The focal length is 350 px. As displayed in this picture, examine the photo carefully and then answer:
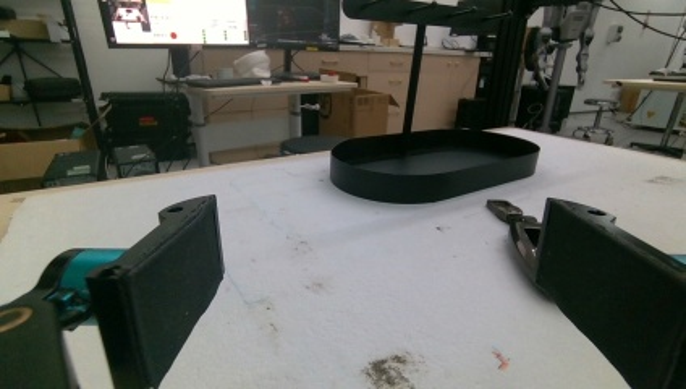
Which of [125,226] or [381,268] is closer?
[381,268]

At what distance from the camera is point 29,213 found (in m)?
0.30

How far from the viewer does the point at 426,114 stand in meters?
3.19

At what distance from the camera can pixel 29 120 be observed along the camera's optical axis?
235.8cm

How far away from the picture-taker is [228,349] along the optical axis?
0.17 metres

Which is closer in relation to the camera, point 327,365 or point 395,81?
point 327,365

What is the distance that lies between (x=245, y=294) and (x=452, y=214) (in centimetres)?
20.0

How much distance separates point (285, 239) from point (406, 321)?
12.0cm

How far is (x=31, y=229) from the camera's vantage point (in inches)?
10.89

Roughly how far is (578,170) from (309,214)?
1.240 ft

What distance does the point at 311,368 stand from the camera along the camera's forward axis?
16.1cm

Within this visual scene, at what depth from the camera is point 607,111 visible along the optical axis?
12.646 ft

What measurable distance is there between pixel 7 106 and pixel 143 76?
2.718 ft

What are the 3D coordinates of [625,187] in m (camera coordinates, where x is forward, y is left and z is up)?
(0.411, -0.333, 0.009)

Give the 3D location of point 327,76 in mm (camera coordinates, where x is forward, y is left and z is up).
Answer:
(1803, 80, 603)

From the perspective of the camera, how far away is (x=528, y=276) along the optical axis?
23.3 centimetres

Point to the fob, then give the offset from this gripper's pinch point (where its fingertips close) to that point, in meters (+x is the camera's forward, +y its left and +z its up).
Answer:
(520, 232), offset (0.143, -0.120, -0.020)
